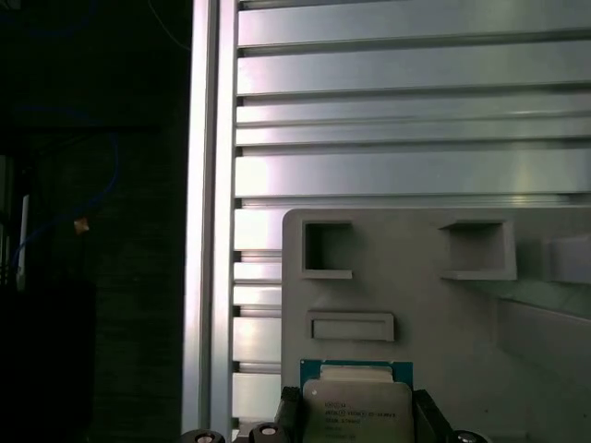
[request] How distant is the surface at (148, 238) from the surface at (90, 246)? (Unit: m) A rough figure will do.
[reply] About 0.2 metres, straight-line.
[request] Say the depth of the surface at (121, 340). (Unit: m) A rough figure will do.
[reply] It's about 1.2 metres away.
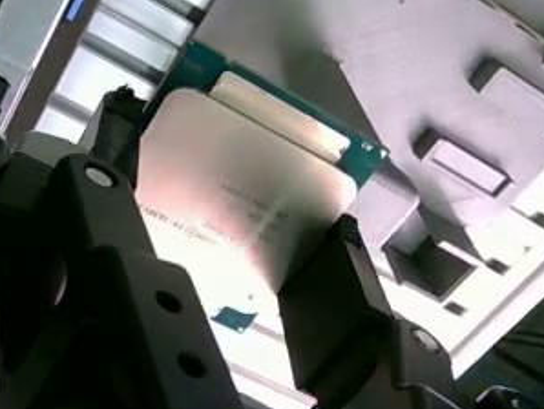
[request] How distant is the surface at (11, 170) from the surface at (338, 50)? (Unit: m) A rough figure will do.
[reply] About 0.3 metres, straight-line.
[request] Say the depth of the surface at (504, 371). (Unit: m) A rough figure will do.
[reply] It's about 1.6 metres away.
